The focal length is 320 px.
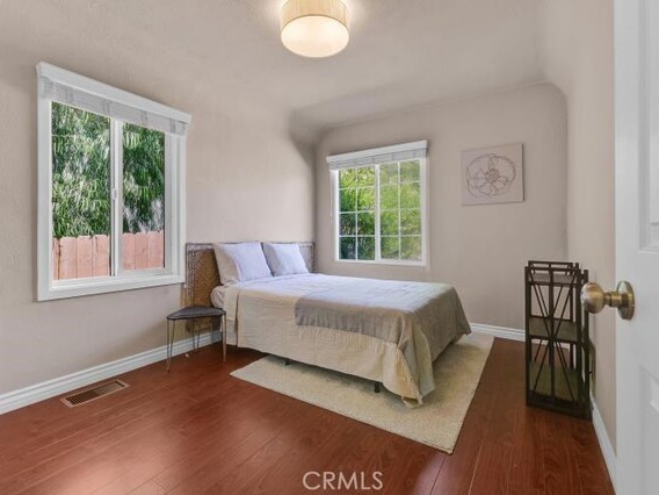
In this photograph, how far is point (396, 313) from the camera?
82.6 inches

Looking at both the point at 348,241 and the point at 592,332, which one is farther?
the point at 348,241

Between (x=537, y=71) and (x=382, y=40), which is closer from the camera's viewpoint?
(x=382, y=40)

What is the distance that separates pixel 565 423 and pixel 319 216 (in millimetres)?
3462

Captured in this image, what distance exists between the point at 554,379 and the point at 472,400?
1.67 feet

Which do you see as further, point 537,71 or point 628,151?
point 537,71

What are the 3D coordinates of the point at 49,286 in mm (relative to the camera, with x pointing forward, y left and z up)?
(2100, 1868, -258)

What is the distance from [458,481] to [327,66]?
3059 mm

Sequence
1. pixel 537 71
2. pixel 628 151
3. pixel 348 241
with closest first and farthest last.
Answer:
pixel 628 151 → pixel 537 71 → pixel 348 241

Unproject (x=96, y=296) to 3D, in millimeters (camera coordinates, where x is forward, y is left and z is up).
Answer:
(2358, 1734, -366)

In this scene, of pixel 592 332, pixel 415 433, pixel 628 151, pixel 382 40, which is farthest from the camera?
pixel 382 40

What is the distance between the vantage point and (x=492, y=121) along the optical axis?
346cm

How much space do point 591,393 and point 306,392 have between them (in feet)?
5.62

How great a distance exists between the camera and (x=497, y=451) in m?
1.61

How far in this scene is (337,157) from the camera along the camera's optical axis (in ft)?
14.3

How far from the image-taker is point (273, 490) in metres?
1.35

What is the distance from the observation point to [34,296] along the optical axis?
2045mm

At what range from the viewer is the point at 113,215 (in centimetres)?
257

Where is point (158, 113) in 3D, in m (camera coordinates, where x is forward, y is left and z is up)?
(2.69, 1.45, 1.13)

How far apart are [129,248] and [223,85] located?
5.70 ft

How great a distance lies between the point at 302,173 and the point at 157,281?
2420mm

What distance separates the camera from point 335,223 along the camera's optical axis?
4548 millimetres

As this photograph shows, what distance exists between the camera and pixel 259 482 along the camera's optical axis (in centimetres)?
139
